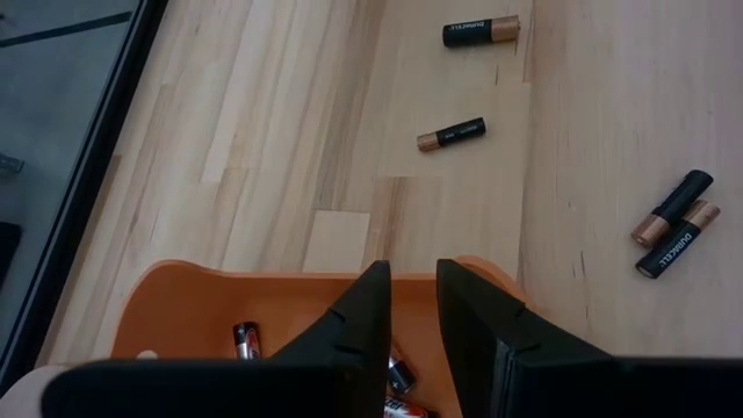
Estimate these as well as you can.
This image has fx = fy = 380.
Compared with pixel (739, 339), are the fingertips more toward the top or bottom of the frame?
The fingertips are closer to the top edge than pixel (739, 339).

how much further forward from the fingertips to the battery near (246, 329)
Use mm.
104 mm more.

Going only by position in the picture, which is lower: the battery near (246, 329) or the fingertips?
In the picture, the battery near (246, 329) appears lower than the fingertips.

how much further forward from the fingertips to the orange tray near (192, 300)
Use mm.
90 mm more.

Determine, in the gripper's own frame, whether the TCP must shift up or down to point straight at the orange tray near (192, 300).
In the end effector's frame, pointing straight at the orange tray near (192, 300) requires the gripper to move down.

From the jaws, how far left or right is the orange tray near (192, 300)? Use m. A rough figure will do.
0.12 m to the left to line up with the orange tray near (192, 300).

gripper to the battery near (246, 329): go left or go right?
Left, judging by the image.

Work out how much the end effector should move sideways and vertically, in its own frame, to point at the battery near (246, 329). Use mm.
The in-plane displacement from the gripper axis to the battery near (246, 329) amounts to 93 mm to the left and 97 mm down.

